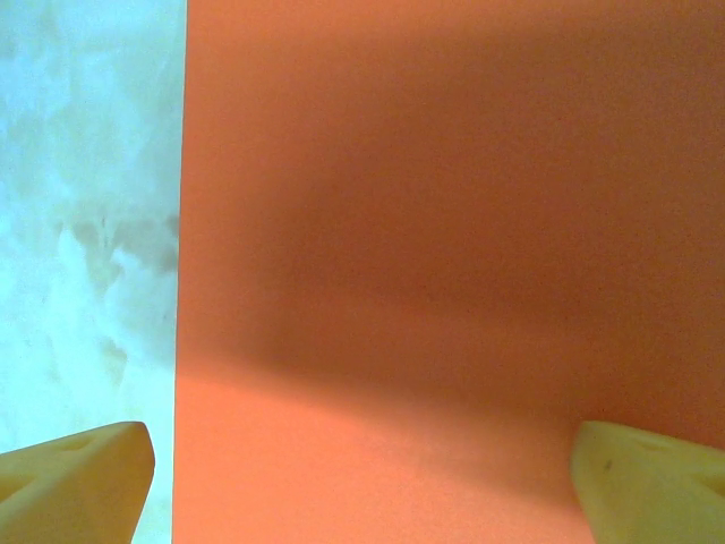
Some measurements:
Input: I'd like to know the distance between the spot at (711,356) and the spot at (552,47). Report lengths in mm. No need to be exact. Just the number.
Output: 66
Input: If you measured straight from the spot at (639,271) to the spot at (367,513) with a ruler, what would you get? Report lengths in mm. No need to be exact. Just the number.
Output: 84
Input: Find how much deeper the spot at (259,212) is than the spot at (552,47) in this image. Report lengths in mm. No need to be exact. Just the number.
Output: 26
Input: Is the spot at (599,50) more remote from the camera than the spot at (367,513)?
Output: No
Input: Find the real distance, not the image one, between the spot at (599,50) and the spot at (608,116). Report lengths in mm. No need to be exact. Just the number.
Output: 12
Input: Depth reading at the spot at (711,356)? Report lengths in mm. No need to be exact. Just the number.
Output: 83
